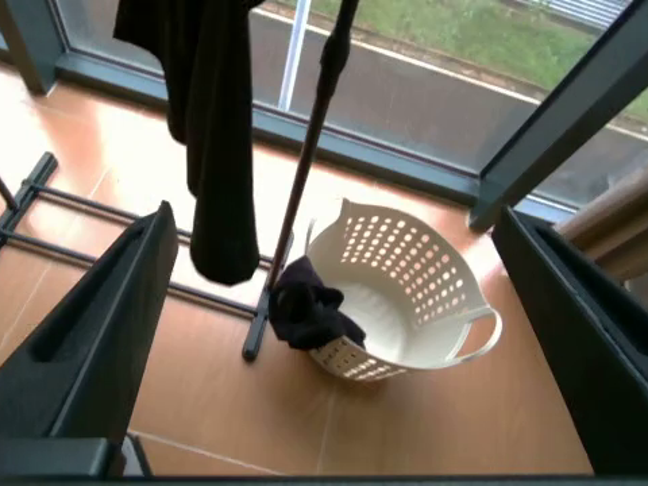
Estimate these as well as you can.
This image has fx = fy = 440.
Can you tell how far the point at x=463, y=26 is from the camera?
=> 1.071 metres
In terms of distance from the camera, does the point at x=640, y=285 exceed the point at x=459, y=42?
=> yes
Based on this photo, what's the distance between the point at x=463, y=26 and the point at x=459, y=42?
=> 0.047 metres
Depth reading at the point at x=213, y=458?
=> 1.054 metres
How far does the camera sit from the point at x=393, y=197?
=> 1.456 metres
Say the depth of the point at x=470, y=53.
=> 1.133 metres
